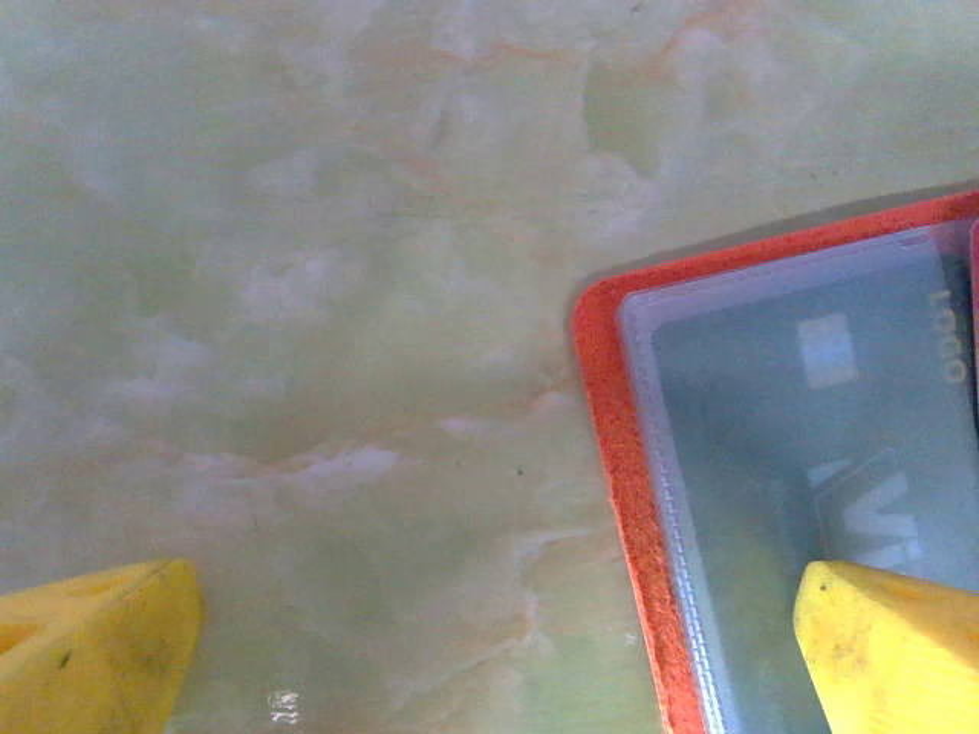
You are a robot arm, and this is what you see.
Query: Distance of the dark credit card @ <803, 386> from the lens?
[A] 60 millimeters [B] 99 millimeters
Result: B
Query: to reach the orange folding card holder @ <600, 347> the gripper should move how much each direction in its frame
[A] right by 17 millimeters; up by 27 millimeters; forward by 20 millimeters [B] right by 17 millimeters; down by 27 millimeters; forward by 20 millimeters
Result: A
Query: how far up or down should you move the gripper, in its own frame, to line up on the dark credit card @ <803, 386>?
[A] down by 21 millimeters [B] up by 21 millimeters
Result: B
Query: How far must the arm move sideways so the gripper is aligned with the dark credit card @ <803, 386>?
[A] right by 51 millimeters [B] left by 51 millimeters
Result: A
